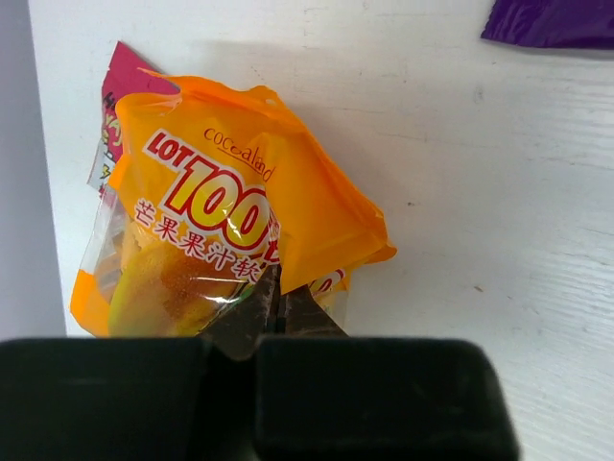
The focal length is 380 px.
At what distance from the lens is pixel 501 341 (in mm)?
165

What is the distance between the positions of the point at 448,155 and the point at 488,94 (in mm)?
27

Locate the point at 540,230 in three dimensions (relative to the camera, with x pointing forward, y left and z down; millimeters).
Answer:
(148, -95, -1)

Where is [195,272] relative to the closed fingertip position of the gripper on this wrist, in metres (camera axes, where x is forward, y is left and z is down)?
(0.004, 0.037, -0.001)

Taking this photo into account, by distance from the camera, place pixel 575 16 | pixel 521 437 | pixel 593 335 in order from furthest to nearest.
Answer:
pixel 521 437 > pixel 593 335 > pixel 575 16

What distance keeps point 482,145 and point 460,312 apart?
0.074 metres

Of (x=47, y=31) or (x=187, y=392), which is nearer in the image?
(x=187, y=392)

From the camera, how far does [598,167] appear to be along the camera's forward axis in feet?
0.440

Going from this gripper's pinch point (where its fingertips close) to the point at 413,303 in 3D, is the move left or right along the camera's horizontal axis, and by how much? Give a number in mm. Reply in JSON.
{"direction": "right", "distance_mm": 61}

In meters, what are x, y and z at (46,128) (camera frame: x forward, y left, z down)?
(0.306, 0.208, -0.087)

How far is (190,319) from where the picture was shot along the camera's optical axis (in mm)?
154

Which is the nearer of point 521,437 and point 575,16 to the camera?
point 575,16

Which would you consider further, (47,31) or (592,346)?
(47,31)

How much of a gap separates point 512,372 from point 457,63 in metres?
0.134

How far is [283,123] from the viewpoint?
0.480 feet

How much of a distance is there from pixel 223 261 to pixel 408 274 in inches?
3.46

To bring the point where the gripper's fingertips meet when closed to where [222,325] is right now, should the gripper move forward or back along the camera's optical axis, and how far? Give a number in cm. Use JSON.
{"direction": "back", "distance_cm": 6.2}

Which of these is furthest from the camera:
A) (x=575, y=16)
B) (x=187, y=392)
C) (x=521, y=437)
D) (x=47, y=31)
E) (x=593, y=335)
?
(x=47, y=31)

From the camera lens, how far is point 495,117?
0.147 metres

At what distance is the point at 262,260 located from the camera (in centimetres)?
14.7

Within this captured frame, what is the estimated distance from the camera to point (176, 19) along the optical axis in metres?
0.214

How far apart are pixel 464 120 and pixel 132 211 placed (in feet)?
0.470

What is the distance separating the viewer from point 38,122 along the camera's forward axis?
334 millimetres

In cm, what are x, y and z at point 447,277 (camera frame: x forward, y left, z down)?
(17.1, -6.7, 2.0)

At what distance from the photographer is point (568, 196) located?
0.462 feet

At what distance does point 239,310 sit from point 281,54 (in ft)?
0.460

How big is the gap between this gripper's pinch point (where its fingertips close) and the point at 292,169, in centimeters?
4.2
